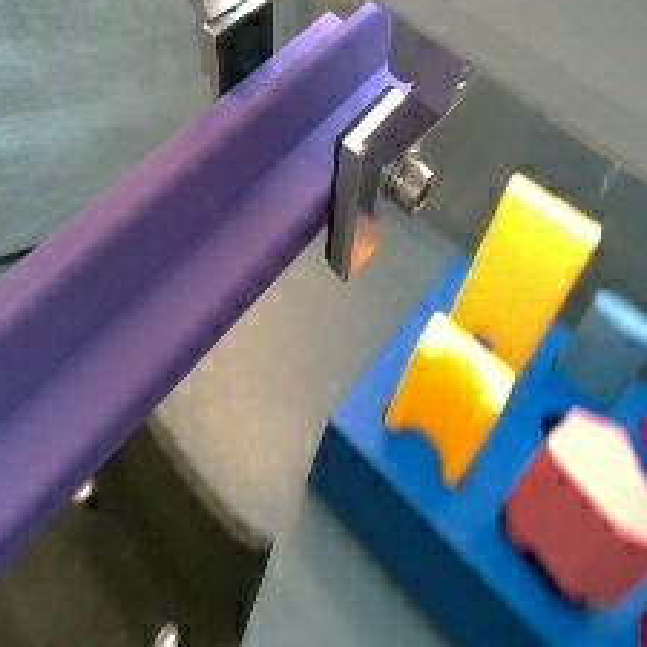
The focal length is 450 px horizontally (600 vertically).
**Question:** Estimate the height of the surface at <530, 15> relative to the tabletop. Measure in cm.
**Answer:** approximately 23.4 cm

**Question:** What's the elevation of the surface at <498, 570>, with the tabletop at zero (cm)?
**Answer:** approximately 5.3 cm

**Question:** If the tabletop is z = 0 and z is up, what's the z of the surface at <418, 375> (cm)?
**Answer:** approximately 8.5 cm

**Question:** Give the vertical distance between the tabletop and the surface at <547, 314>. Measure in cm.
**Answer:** approximately 11.2 cm

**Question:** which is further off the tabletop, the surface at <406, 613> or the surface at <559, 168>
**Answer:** the surface at <559, 168>

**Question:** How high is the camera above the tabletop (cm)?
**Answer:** approximately 24.0 cm

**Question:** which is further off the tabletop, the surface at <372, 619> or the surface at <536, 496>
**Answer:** the surface at <536, 496>

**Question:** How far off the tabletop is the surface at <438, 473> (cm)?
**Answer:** approximately 5.2 cm

